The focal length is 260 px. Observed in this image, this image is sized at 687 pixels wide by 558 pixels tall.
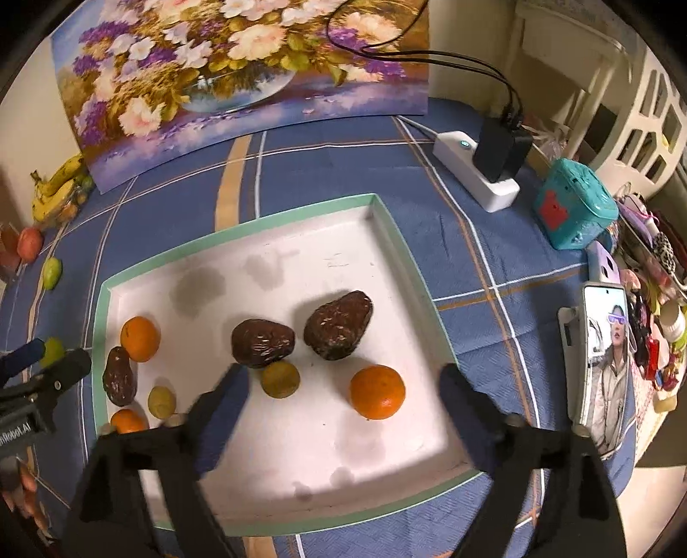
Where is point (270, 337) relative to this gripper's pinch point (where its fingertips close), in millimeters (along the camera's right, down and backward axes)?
(-47, -9, -34)

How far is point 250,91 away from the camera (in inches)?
10.33

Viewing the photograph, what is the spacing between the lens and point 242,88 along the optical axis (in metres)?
0.26

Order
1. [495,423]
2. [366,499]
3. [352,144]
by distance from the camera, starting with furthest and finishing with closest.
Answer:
[352,144] > [366,499] > [495,423]

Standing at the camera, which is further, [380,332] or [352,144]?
[352,144]

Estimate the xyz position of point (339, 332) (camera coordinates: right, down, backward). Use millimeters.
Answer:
(-2, 23, -159)

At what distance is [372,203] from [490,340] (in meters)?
0.15

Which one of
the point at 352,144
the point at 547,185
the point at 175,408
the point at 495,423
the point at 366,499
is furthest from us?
the point at 352,144

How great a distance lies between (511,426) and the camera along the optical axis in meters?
0.06

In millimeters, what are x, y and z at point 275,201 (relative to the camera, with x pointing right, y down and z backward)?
(-66, -91, -242)

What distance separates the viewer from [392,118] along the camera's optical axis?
12.68 inches

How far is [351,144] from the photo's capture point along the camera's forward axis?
288mm

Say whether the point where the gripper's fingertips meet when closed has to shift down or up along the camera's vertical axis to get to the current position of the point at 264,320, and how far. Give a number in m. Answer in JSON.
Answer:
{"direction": "up", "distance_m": 0.019}

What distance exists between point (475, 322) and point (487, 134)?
17.9 centimetres

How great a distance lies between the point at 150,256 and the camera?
0.23 metres

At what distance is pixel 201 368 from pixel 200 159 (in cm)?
28.8

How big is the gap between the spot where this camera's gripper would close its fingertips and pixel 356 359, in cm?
5.3

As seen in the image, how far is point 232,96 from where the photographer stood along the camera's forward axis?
26.1cm

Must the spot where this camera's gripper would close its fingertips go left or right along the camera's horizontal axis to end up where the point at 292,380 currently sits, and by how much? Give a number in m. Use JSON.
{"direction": "left", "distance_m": 0.033}

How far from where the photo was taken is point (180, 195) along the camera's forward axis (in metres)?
0.26

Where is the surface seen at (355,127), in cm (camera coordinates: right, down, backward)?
(1.8, -22.9, -30.8)

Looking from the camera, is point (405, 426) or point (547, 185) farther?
point (547, 185)

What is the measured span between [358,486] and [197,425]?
0.13 m

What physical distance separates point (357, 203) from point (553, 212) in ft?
0.71

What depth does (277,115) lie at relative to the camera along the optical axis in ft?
0.99

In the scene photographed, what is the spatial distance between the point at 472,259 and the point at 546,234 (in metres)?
0.12
